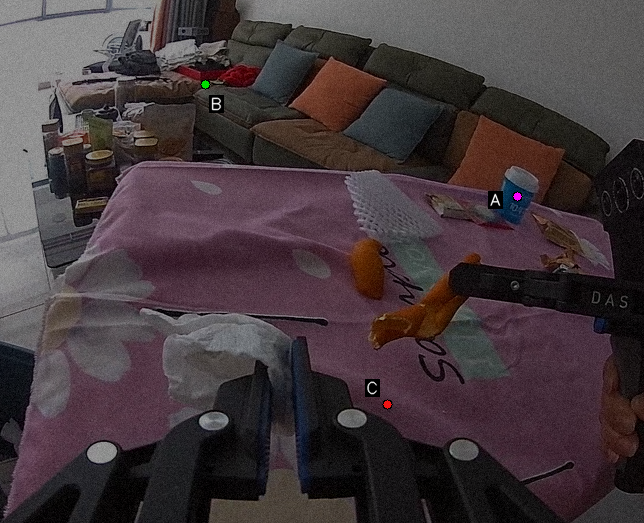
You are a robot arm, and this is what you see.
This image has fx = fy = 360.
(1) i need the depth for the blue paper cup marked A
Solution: 476 mm.
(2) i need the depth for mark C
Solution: 202 mm.
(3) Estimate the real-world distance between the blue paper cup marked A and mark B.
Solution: 2177 mm or so.
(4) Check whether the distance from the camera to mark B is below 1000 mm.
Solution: no
